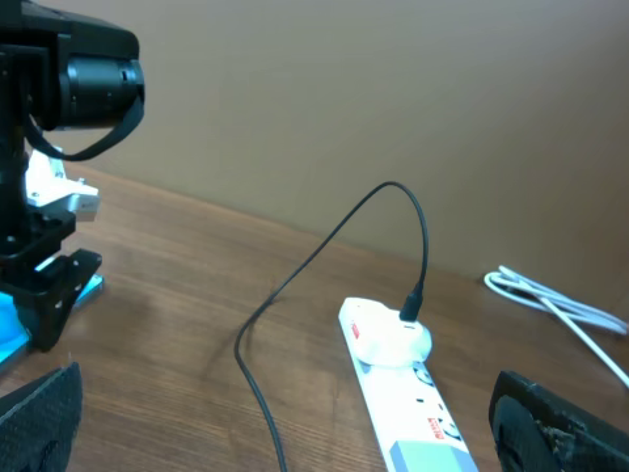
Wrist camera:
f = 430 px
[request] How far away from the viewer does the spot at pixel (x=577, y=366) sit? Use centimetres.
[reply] 54.1 cm
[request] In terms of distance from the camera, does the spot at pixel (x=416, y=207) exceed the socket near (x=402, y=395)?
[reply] Yes
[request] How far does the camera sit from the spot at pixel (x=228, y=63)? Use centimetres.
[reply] 55.8 cm
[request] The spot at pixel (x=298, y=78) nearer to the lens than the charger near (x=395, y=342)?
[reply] No
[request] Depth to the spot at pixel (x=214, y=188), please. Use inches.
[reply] 24.7 in
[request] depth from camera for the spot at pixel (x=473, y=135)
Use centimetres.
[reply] 59.5 cm
